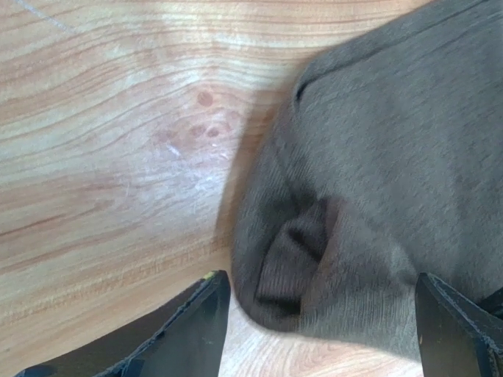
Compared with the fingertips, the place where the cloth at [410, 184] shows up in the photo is higher.
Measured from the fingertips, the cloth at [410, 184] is 9.0 centimetres away.
